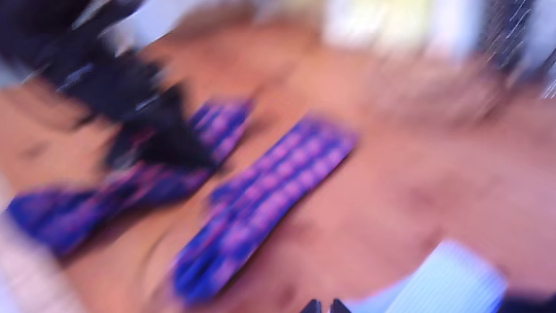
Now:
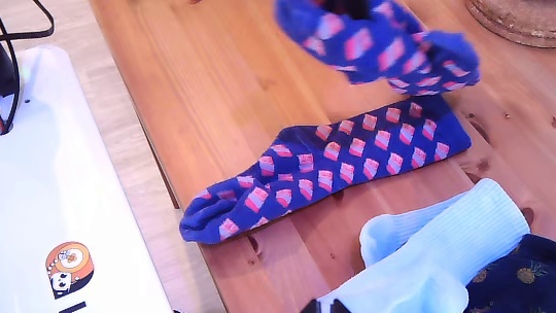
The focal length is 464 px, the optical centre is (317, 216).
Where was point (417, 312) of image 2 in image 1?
out of view
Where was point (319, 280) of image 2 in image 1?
out of view
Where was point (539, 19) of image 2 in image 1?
[442, 100]
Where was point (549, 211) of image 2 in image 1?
[513, 272]
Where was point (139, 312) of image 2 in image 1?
out of view
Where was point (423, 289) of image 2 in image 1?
out of view
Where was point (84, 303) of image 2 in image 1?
out of view
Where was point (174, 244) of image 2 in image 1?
out of view
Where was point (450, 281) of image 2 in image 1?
out of view
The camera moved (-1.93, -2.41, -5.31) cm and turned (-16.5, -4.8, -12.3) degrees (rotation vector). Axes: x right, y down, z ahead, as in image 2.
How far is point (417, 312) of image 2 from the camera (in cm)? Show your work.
Same point in image 1: out of view, so can't triangulate
Estimated depth ≈ 35.9 cm
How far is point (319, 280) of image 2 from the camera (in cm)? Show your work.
Same point in image 1: out of view, so can't triangulate
Estimated depth ≈ 41.1 cm
